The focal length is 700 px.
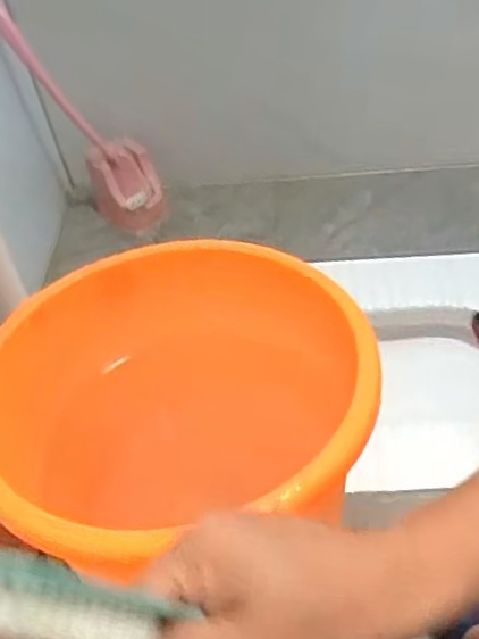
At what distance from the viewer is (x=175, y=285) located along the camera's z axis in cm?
74.3

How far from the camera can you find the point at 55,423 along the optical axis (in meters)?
0.804

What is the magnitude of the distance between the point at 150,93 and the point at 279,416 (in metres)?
0.783

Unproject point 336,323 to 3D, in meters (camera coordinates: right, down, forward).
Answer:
(0.113, 0.005, 0.806)

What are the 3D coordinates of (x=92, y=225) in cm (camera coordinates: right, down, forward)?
(-27.8, -17.6, 136.8)

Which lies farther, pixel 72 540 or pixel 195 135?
pixel 195 135

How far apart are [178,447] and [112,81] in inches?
30.34

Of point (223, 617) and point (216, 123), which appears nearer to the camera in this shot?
point (223, 617)

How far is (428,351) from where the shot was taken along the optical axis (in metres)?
1.186

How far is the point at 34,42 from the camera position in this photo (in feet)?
4.258

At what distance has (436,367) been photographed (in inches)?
47.36

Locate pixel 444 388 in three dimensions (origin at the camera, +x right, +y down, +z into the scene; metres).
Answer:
(0.367, 0.123, 1.223)

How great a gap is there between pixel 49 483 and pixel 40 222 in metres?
0.598

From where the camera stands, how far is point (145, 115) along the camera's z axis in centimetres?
143.1

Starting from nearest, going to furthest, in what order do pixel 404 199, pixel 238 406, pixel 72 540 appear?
1. pixel 72 540
2. pixel 238 406
3. pixel 404 199

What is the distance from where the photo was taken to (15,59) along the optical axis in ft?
3.773

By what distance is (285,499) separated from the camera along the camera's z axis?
0.501 meters

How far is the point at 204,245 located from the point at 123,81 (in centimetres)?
76.3

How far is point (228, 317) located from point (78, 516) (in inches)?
12.85

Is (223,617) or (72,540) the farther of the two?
(72,540)

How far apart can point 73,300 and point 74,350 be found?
0.070m

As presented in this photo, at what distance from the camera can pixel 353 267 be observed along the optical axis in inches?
47.43

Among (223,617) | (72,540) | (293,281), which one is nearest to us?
(223,617)
